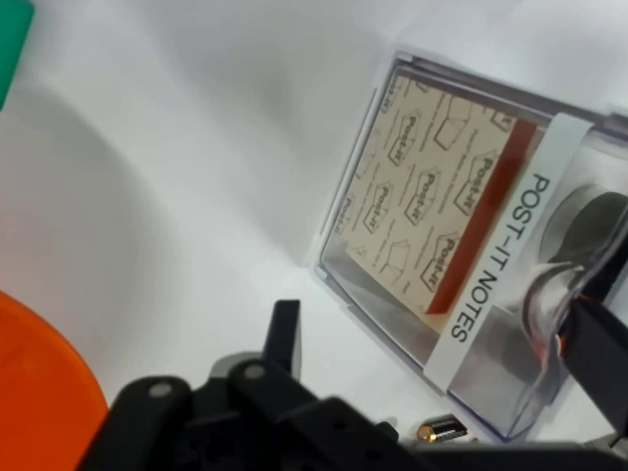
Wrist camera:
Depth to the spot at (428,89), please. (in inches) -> approx. 8.6 inches
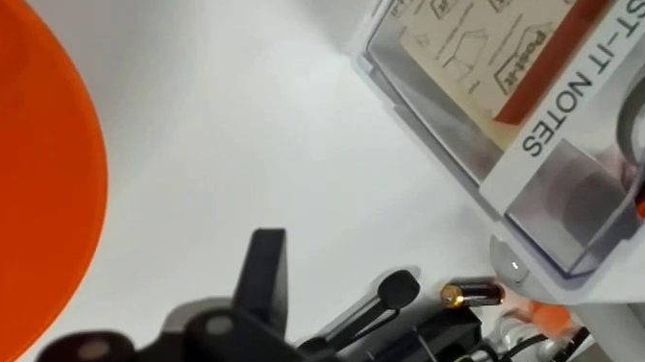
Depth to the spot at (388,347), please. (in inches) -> approx. 16.7 inches
